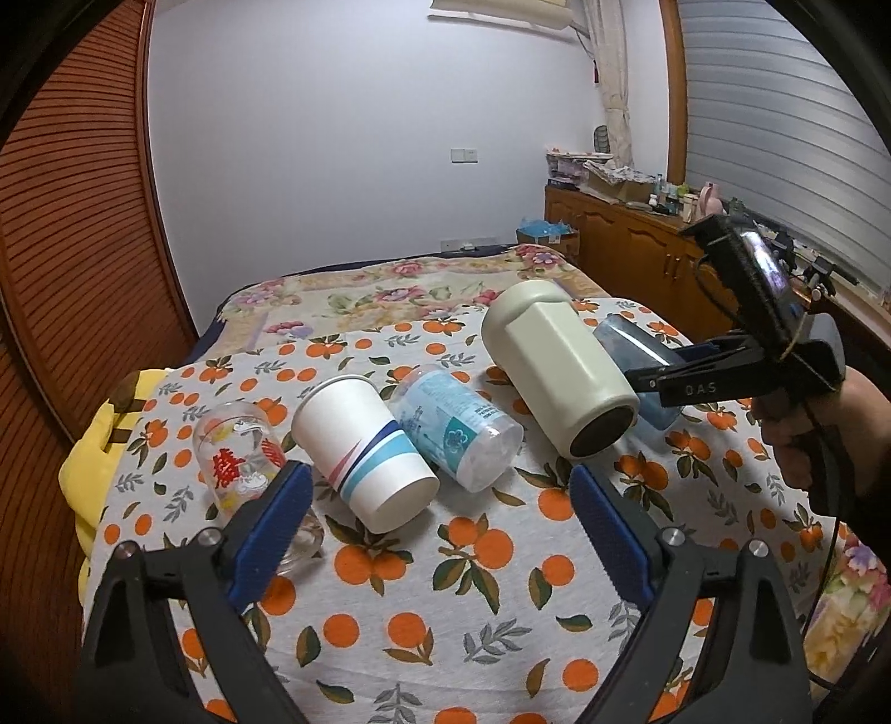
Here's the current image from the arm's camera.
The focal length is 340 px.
nearest to cam (the blue label|the wooden cabinet) = blue label
which farther the floral blanket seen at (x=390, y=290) or the white paper cup = floral blanket
depth at the orange-print cloth (m) = 0.167
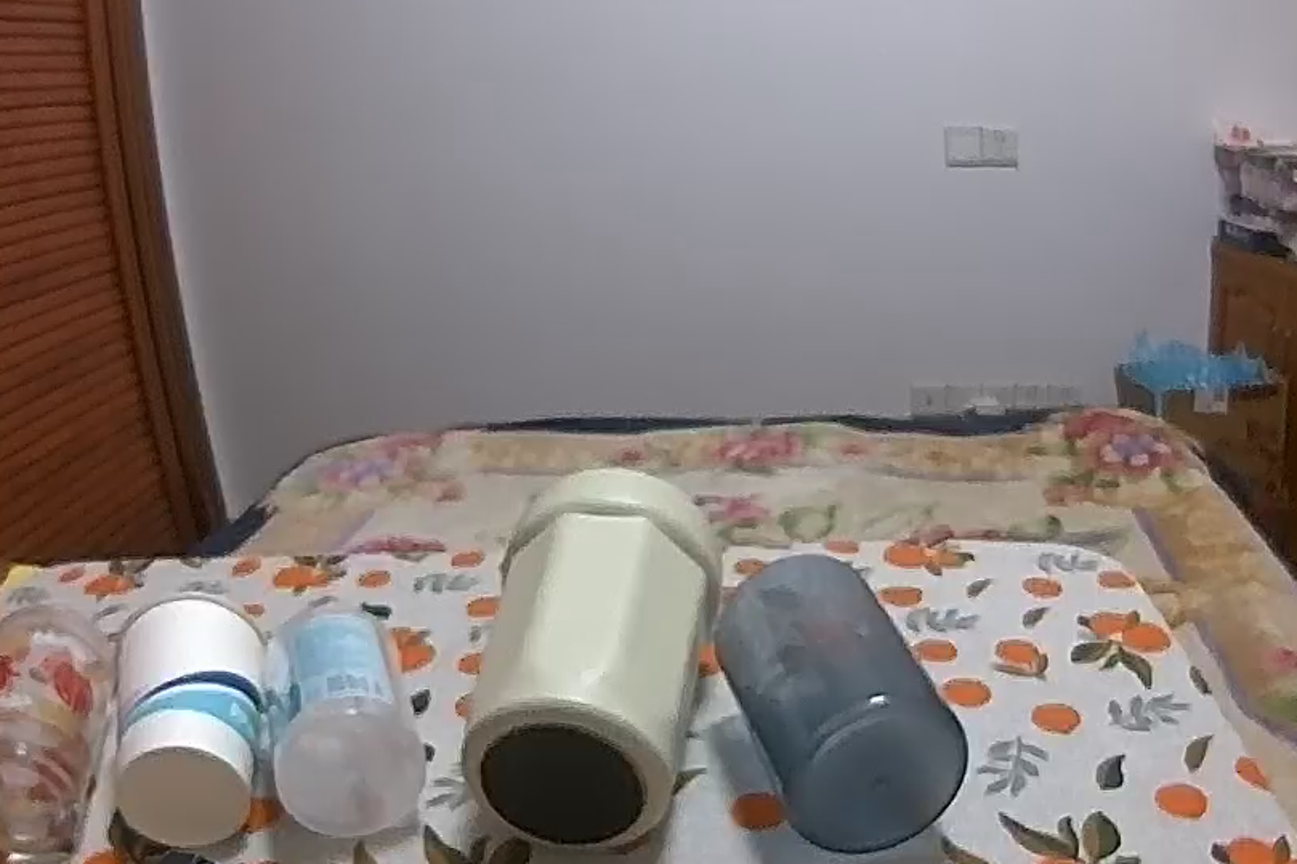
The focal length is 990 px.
nearest to cam (the floral bed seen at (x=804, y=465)|the dark blue translucent cup seen at (x=839, y=698)) = dark blue translucent cup
depth at the big cream cup seen at (x=587, y=680) (m) = 0.300
